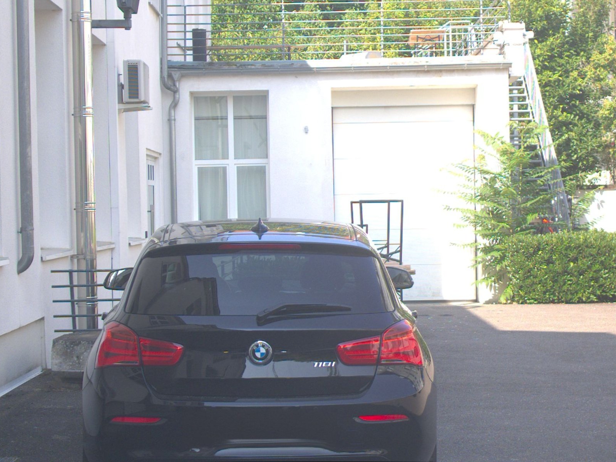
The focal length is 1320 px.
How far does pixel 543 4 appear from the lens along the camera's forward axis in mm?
33276

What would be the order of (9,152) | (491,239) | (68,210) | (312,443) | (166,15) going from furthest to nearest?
(491,239), (166,15), (68,210), (9,152), (312,443)

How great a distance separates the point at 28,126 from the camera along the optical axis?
1107cm

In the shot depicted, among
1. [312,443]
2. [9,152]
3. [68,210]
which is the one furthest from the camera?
[68,210]

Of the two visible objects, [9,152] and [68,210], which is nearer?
[9,152]

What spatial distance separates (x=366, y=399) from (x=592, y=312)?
13091mm

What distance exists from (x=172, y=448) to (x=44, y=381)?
5571 millimetres

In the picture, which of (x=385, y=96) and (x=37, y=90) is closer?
(x=37, y=90)

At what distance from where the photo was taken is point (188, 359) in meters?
6.00

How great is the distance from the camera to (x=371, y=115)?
74.3 feet

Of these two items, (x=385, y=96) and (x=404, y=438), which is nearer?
(x=404, y=438)

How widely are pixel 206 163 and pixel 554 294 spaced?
248 inches

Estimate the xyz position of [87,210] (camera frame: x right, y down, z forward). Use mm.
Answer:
(-2259, -204, 13499)

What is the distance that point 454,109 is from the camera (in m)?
22.6

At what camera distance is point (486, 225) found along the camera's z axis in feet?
73.2

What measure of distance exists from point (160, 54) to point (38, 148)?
9593mm

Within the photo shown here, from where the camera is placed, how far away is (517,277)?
21914 millimetres

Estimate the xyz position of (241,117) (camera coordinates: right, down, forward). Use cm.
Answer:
(-112, -192, 2238)

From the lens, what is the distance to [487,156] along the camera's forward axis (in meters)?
22.3

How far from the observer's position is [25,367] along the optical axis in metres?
11.0

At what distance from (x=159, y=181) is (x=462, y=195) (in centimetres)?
575

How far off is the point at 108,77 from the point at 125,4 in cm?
91

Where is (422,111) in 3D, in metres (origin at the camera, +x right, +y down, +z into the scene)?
(1.97, -2.04, 22.65)
